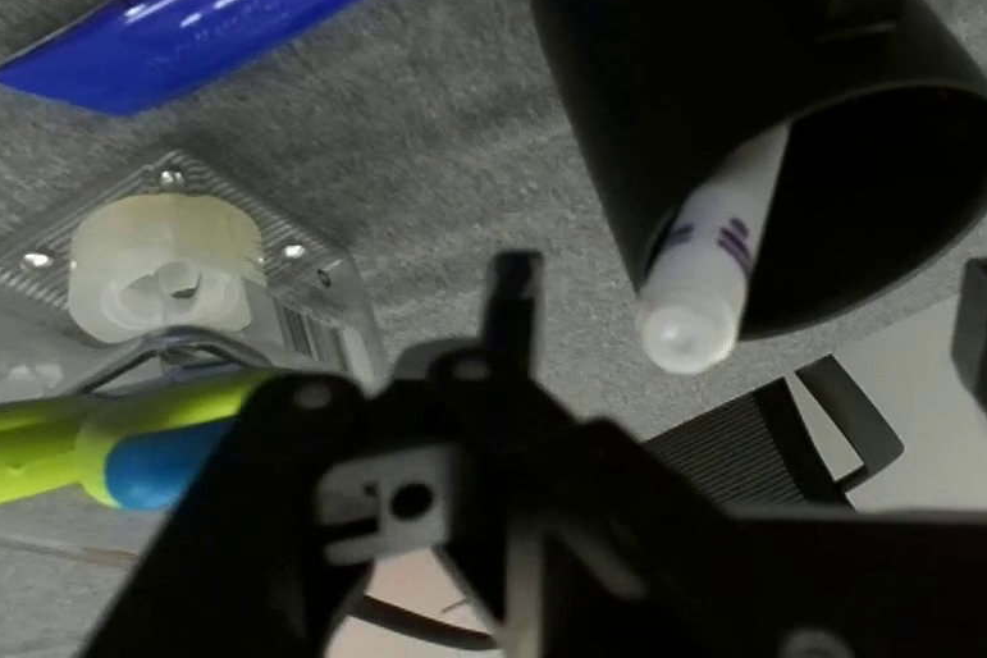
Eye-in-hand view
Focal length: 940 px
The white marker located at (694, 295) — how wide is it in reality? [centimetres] 1.6
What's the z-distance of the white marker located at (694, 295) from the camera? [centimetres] 15.1
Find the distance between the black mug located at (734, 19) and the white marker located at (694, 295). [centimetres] 6.2
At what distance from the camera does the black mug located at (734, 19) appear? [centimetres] 18.5
